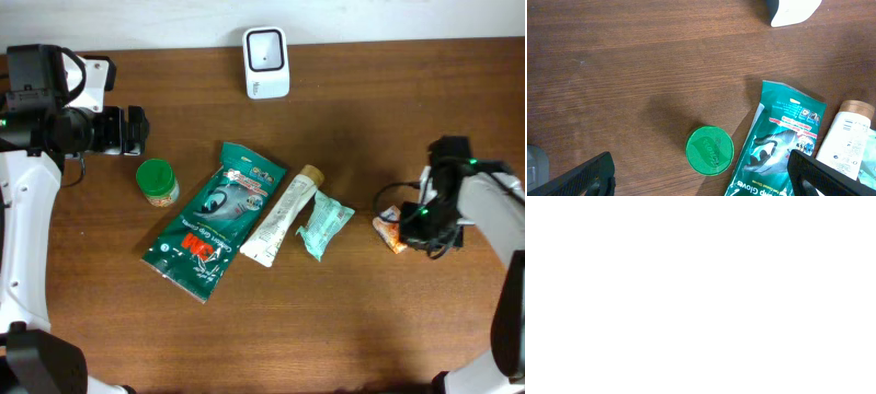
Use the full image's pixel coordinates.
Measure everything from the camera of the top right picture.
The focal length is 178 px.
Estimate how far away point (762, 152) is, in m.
0.310
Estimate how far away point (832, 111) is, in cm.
35.8
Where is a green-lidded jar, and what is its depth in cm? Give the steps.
Position in the image: (709, 151)
Edges: (709, 125), (709, 175)
Size in the image = 175 − 125 = 50 px
True size ≈ 6.8 cm
Depth = focal length × true size ÷ size in the image = 178 × 6.8 ÷ 50 = 24.2 cm
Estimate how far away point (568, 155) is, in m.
0.294
